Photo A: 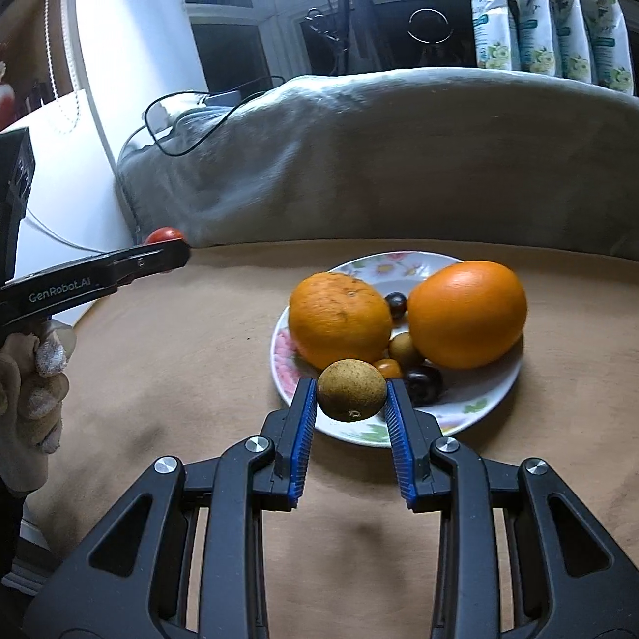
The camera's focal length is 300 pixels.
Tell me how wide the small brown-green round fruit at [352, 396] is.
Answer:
about 2.8 cm
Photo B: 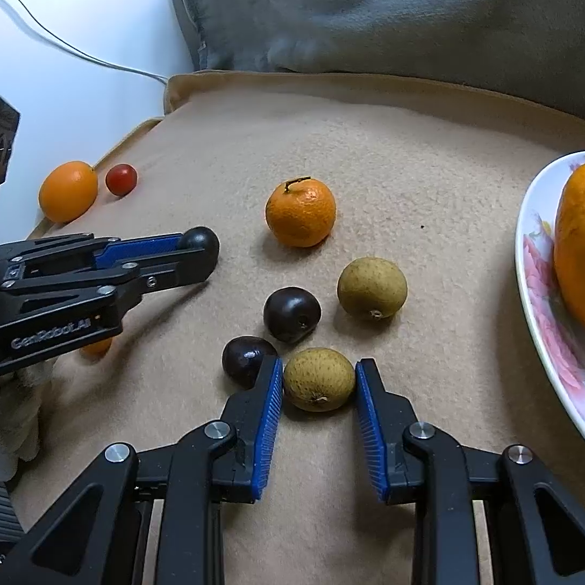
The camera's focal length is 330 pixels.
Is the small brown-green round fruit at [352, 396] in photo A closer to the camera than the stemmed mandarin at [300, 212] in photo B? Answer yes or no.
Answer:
yes
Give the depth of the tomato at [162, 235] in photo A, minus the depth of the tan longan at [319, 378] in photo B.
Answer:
6.0 cm
